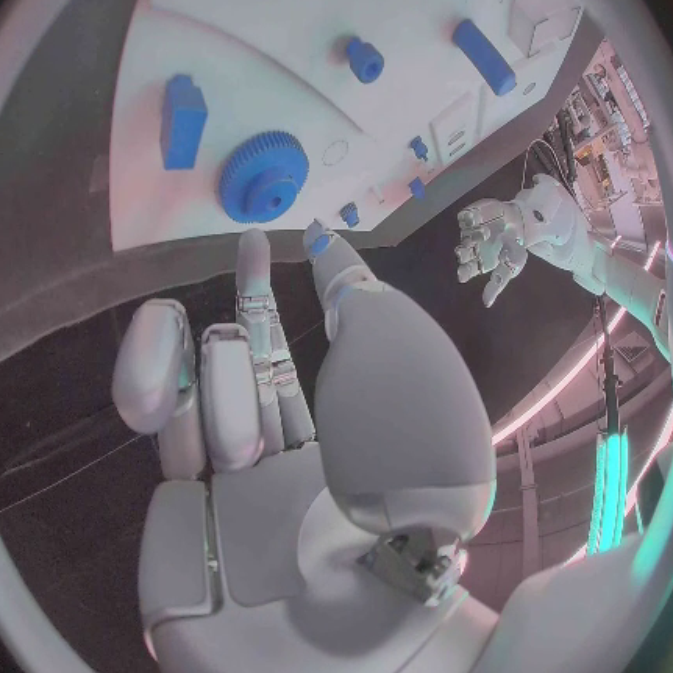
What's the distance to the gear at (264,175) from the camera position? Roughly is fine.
About 10 centimeters.
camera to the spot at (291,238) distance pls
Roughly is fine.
24 centimeters from the camera.
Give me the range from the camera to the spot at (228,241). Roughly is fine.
Maybe 17 centimeters.
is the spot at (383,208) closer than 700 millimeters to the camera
yes
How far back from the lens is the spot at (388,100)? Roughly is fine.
Looks like 10 centimeters.
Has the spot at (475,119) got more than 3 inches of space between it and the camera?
yes
